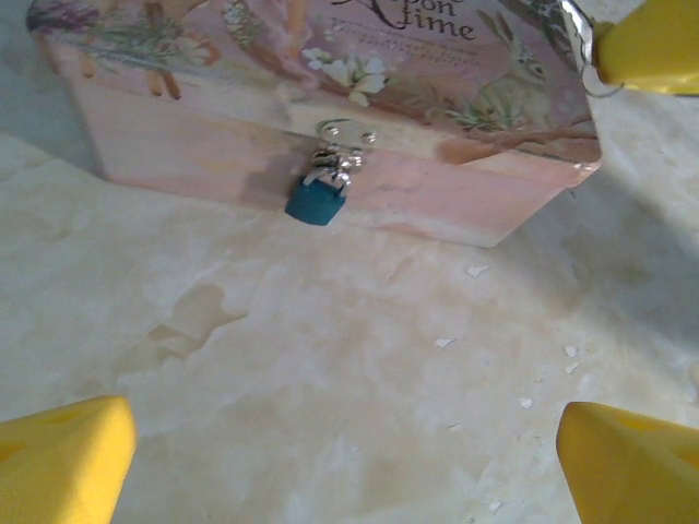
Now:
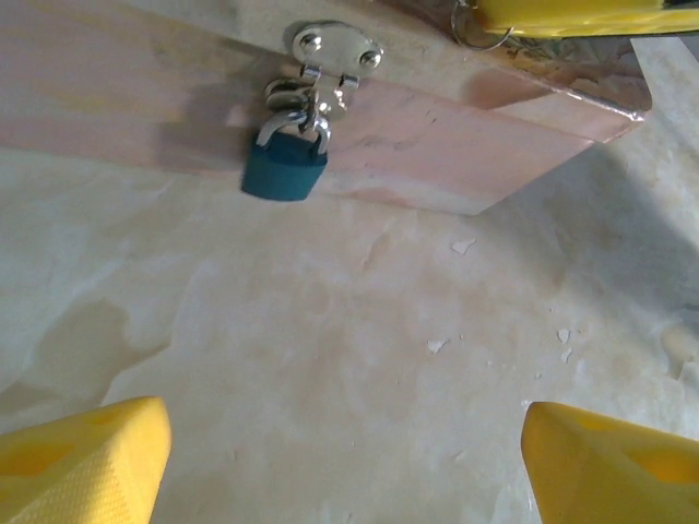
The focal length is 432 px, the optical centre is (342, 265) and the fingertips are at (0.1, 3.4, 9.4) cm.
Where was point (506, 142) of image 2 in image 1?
[486, 187]
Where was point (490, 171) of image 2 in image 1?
[485, 210]
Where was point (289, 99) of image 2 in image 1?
[324, 161]
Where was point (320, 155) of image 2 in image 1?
[341, 196]
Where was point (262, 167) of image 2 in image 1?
[301, 199]
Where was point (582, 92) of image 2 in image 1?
[526, 151]
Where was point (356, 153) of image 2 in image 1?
[379, 196]
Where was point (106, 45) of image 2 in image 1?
[226, 137]
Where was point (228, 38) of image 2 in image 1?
[286, 131]
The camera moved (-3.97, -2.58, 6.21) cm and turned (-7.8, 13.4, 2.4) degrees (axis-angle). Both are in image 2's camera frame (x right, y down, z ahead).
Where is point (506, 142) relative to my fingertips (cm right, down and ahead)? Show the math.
Match in image 1: (486, 187)
Lens distortion: small
Corrected for the turn = (486, 187) rotated by (7.8, -13.4, -2.4) degrees = (378, 126)
Parallax in x = 378 - 506 = -128 px
Pixels from centre = 378 - 342 = 36 px
Depth = (focal length * move right - pixels from centre * move ahead) / parallax = (432 * (-3.97) - 36 * 6.21) / (-128) = (-1715.04 - 223.56) / (-128) = -1938.6 / (-128) = 15.1 cm
Right of the camera = (x - centre x) * depth / focal length = (506 - 342) * 15.1 / 432 = 5.7 cm
Down from the camera = (y - centre y) * depth / focal length = (142 - 265) * 15.1 / 432 = -4.3 cm
From the fingertips = (right, down, depth) - fingertips = (5.7, -4.3, 15.1) - (0.1, 3.4, 9.4) = (5.6, -7.7, 5.7) cm
Between the fingers? no
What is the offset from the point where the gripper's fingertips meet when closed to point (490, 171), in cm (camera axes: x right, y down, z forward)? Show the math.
Match in image 1: (485, 210)
Lens distortion: small
Corrected for the turn = (485, 210) rotated by (7.8, -13.4, -2.4) degrees = (378, 149)
Parallax in x = 378 - 490 = -112 px
Pixels from centre = 378 - 342 = 36 px
Depth = (focal length * move right - pixels from centre * move ahead) / parallax = (432 * (-3.97) - 36 * 6.21) / (-112) = (-1715.04 - 223.56) / (-112) = -1938.6 / (-112) = 17.3 cm
Right of the camera = (x - centre x) * depth / focal length = (490 - 342) * 17.3 / 432 = 5.9 cm
Down from the camera = (y - centre y) * depth / focal length = (171 - 265) * 17.3 / 432 = -3.8 cm
From the fingertips = (right, down, depth) - fingertips = (5.9, -3.8, 17.3) - (0.1, 3.4, 9.4) = (5.8, -7.2, 7.9) cm
Between the fingers? no
